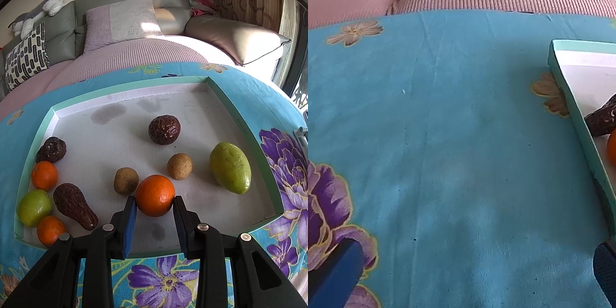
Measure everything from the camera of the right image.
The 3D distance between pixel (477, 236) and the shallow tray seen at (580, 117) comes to 11.9 cm.
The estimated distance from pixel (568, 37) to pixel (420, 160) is 26.6 cm.
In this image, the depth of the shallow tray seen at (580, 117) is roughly 20.1 cm.
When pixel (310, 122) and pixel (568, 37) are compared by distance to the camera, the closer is pixel (310, 122).
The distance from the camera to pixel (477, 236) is 17.2 cm.
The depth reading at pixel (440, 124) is 23.8 cm.
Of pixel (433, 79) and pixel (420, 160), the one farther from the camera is pixel (433, 79).
